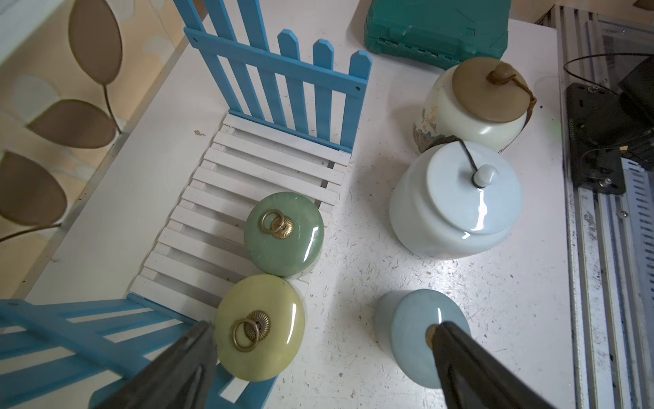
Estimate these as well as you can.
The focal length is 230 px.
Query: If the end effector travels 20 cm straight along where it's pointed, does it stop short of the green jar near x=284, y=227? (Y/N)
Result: N
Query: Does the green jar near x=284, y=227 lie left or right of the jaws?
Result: Left for the green jar near x=284, y=227.
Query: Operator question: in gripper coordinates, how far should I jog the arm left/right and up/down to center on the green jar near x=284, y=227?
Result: Move the gripper 3.9 cm left and 2.9 cm down.
